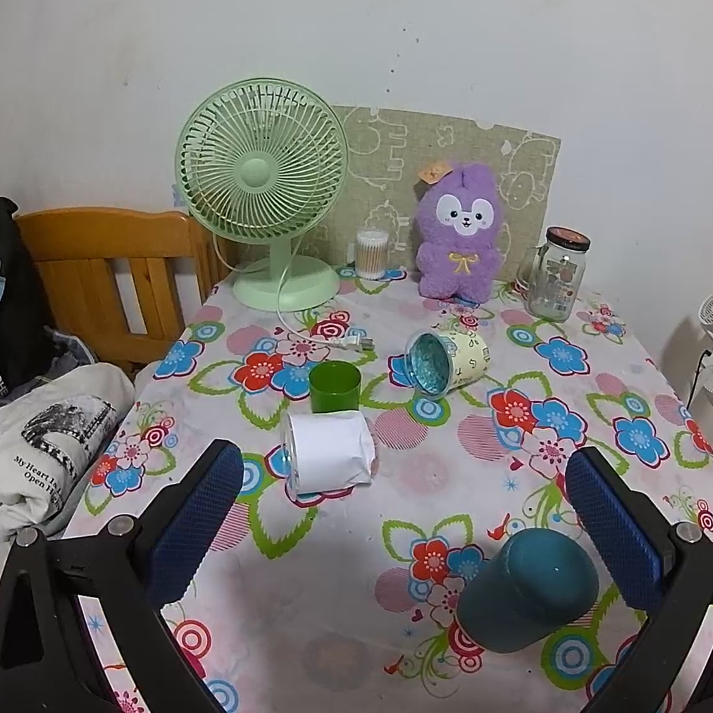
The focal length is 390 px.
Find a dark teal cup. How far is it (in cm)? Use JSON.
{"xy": [527, 590], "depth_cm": 15.7}
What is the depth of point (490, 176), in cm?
60.2
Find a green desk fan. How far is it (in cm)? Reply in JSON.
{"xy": [262, 188], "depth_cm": 41.0}
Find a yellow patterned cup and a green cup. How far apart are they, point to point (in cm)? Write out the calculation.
Yellow patterned cup: at (446, 362), depth ≈ 42.0 cm
Green cup: at (334, 387), depth ≈ 38.9 cm
Difference across the image ≈ 11.9 cm
Depth difference = 42.0 − 38.9 = 3.1 cm
Straight-line distance = √(difference across the image² + depth difference²) = √(11.9² + 3.1²) = 12.3 cm
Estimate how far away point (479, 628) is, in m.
0.19
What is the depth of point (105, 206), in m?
0.59
